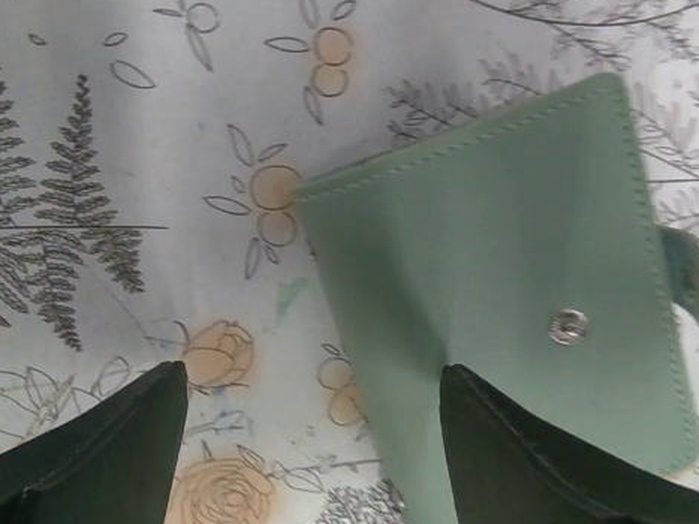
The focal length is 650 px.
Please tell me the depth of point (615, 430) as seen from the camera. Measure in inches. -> Depth: 6.4 inches.
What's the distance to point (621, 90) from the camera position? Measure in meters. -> It's about 0.145 meters away.
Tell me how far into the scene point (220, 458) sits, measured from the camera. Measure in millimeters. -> It's roughly 161 millimeters from the lens.
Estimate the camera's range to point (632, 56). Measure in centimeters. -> About 19.0 centimeters.
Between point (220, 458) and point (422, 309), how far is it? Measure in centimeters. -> 6.5 centimeters or so.
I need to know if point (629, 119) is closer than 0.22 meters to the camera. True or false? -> True.
